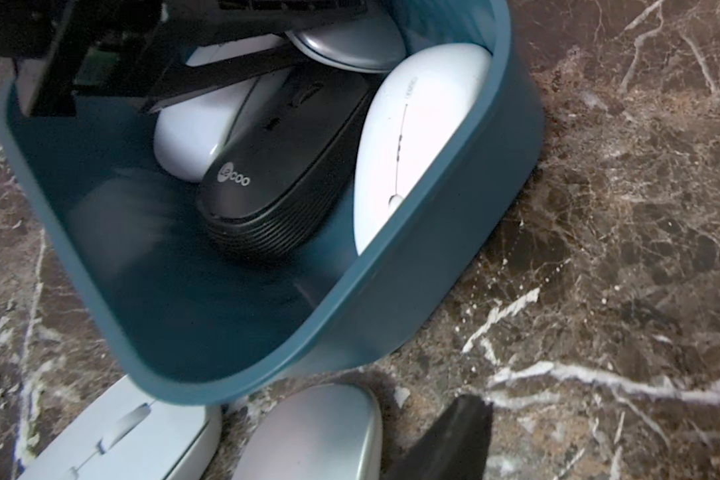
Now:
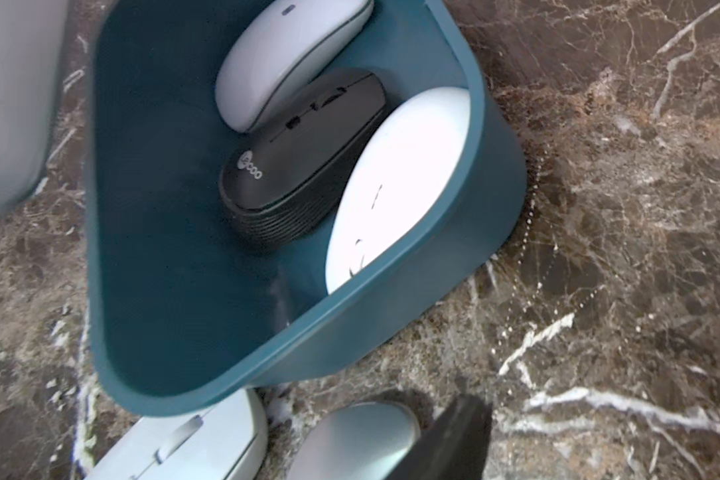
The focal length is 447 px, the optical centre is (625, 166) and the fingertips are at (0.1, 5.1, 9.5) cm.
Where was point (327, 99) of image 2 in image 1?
[305, 95]
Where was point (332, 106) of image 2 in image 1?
[312, 101]
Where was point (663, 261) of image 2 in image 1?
[630, 233]
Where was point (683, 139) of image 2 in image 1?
[650, 112]
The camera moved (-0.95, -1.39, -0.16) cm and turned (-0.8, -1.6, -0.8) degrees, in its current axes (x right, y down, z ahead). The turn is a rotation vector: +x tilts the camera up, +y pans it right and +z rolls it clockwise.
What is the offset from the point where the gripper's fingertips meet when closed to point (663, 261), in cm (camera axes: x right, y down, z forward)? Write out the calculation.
In image 1: (630, 233)
Lens distortion: small
Corrected for the turn = (630, 233) rotated by (0.8, 1.6, 0.8) degrees = (642, 227)
Parallax in y = 227 − 261 = -34 px
Pixels from centre = 227 − 166 = 61 px
Depth = (focal length × move down − pixels from centre × move ahead) ÷ parallax = (447 × (-1.39) − 61 × (-0.16)) ÷ (-34) = (-621.33 − (-9.76)) ÷ (-34) = -611.57 ÷ (-34) = 18.0 cm
Right of the camera ≈ 1.5 cm
Down from the camera ≈ 3.6 cm
Offset = (right, down, depth) − fingertips = (1.5, 3.6, 18.0) − (0.1, 5.1, 9.5) = (1.4, -1.5, 8.5) cm
Between the fingers? no
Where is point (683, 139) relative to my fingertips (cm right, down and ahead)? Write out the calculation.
In image 1: (650, 112)
Lens distortion: small, but non-square pixels can throw off triangulation
Estimated depth ≈ 20.8 cm
Right of the camera = (x − centre x) × depth ÷ focal length = (683 − 625) × 20.8 ÷ 447 = 2.7 cm
Down from the camera = (y − centre y) × depth ÷ focal length = (139 − 166) × 20.8 ÷ 447 = -1.3 cm
Offset = (right, down, depth) − fingertips = (2.7, -1.3, 20.8) − (0.1, 5.1, 9.5) = (2.6, -6.4, 11.3) cm
Between the fingers? no
